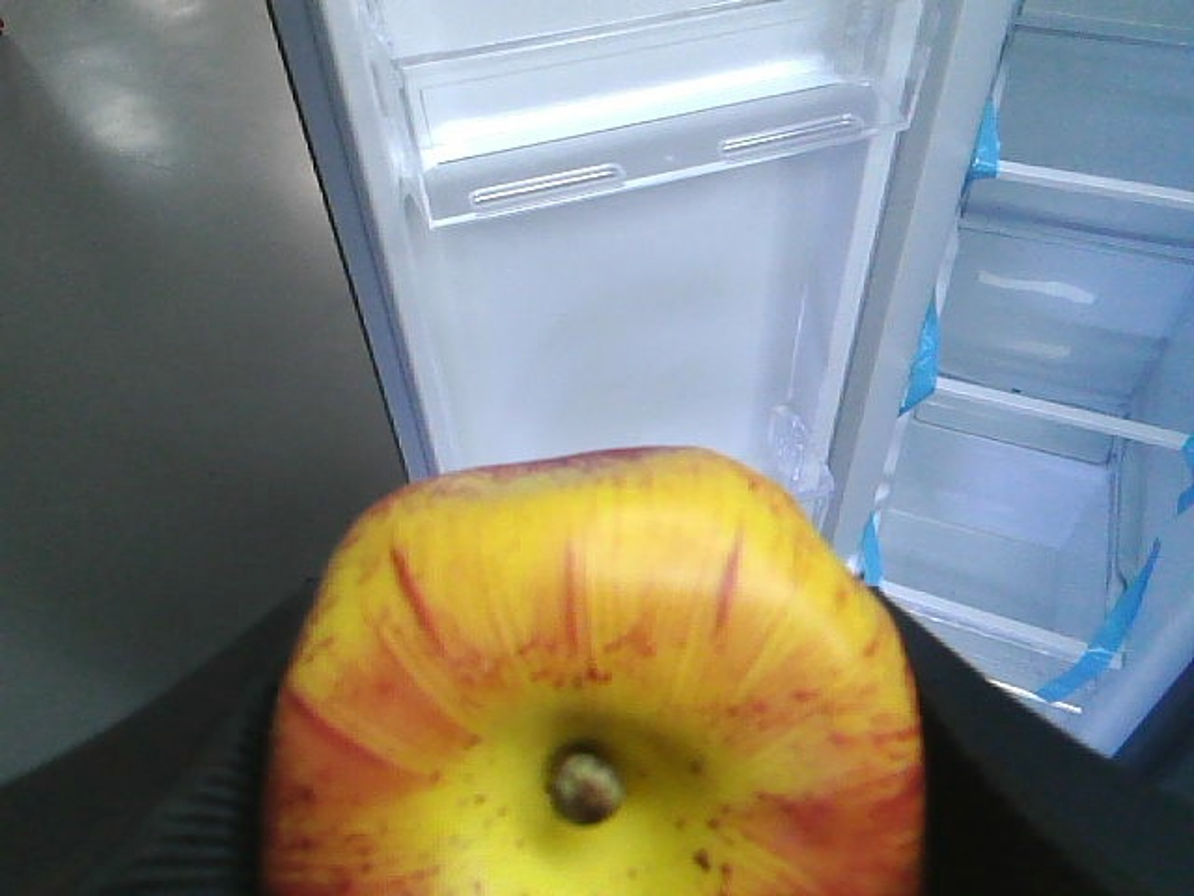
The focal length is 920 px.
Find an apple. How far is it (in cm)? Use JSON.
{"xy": [597, 691], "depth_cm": 8.4}
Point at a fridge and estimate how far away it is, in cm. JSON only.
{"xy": [1043, 450], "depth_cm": 130.1}
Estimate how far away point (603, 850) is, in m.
0.09
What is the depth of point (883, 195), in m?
0.59
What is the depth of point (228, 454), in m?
1.27
